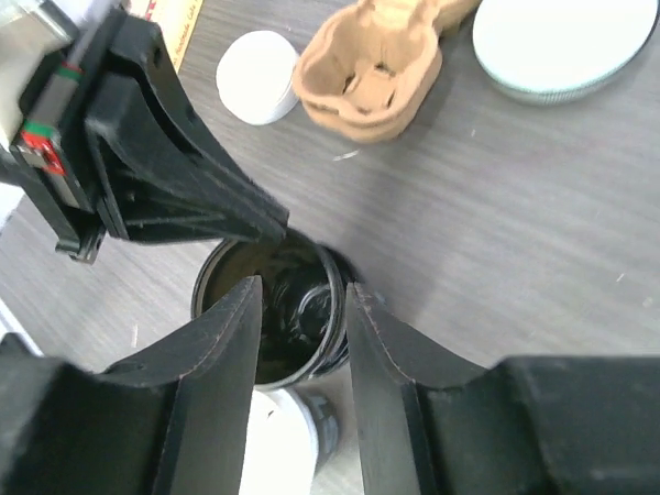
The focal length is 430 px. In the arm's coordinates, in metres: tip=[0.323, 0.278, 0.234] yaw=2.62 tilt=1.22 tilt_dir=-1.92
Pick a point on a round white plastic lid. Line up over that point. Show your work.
Round white plastic lid: at (551, 35)
Going straight down, the gripper lands at: (418, 340)
Error right in the image ~ 0.118 m
Error up in the image ~ 0.204 m
Image right, in the arm's axes = (cos(yaw), sin(yaw)) = (cos(2.62), sin(2.62)) = (-0.867, 0.498)
Image up, in the arm's axes = (-sin(yaw), cos(yaw)) = (-0.498, -0.867)
Move = error right * image right + error up * image up = 0.118 * (-0.867, 0.498) + 0.204 * (-0.498, -0.867) = (-0.204, -0.118) m
Goal = tip + move = (0.323, 0.278) + (-0.204, -0.118) = (0.119, 0.160) m
Distance to move = sqrt((-0.204)**2 + (-0.118)**2) = 0.236 m
Lined up to begin with (within 0.02 m)? 0.236 >= 0.02, so no
